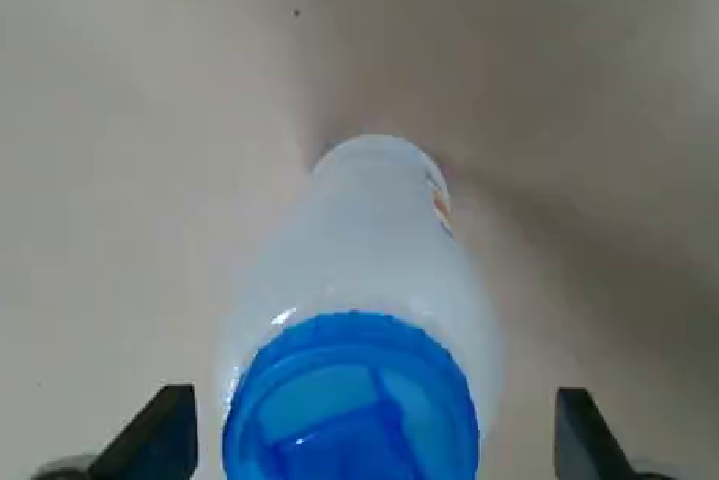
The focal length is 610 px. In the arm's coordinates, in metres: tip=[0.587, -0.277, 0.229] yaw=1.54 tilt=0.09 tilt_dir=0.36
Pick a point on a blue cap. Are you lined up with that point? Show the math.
Blue cap: pixel (350, 428)
Going straight down, the gripper lands at: (379, 397)
Error right in the image ≈ -0.005 m
Error up in the image ≈ 0.004 m
Image right, in the arm's axes = (cos(yaw), sin(yaw)) = (cos(1.54), sin(1.54)) = (0.031, 1.000)
Image up, in the arm's axes = (-sin(yaw), cos(yaw)) = (-1.000, 0.031)
Move = error right * image right + error up * image up = -0.005 * (0.031, 1.000) + 0.004 * (-1.000, 0.031) = (-0.004, -0.005) m
Goal = tip + move = (0.587, -0.277) + (-0.004, -0.005) = (0.583, -0.282) m
Length of the move = sqrt((-0.004)^2 + (-0.005)^2) = 0.006 m
Lined up (within 0.02 m)? 0.006 < 0.02, so yes
